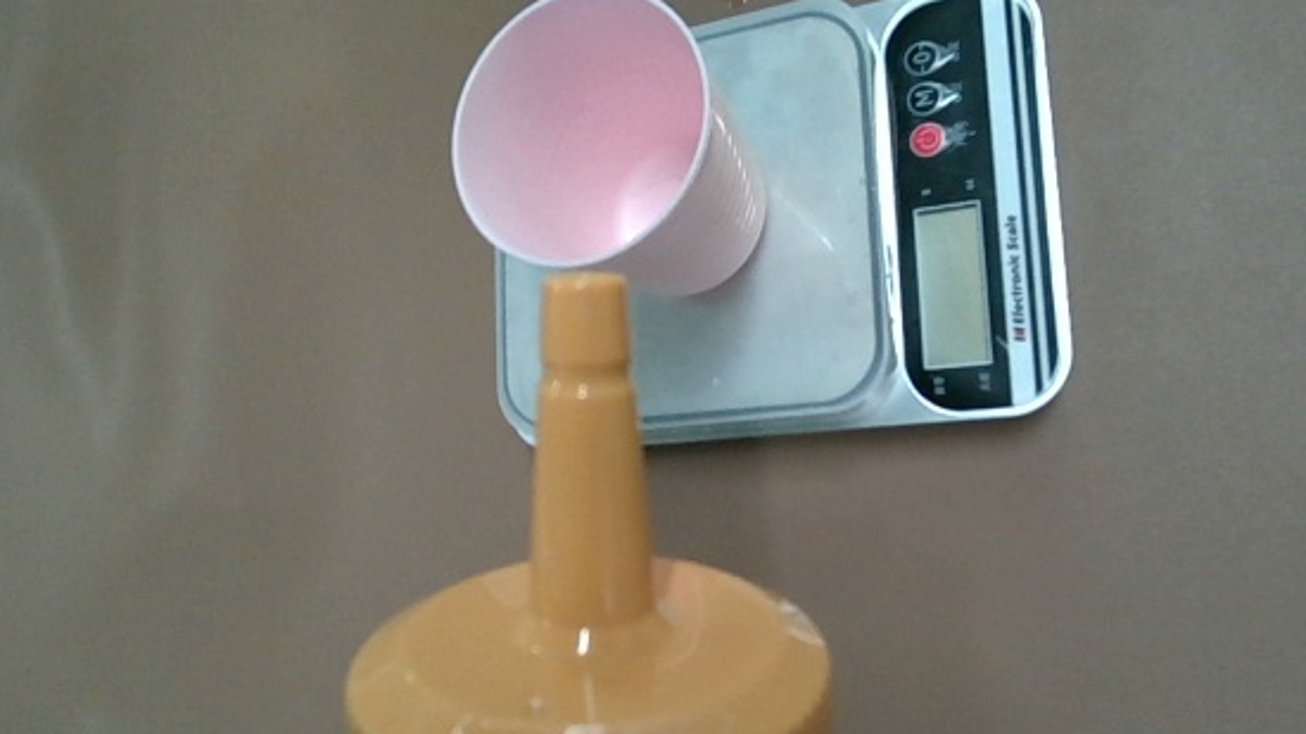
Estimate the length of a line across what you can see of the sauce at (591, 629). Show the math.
Physical size ~ 4.8 cm
Opposite edges: (381, 629), (815, 629)
Size in pixels = 815 - 381 = 434 px
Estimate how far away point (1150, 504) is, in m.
0.293
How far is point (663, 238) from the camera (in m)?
0.237
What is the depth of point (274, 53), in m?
0.452
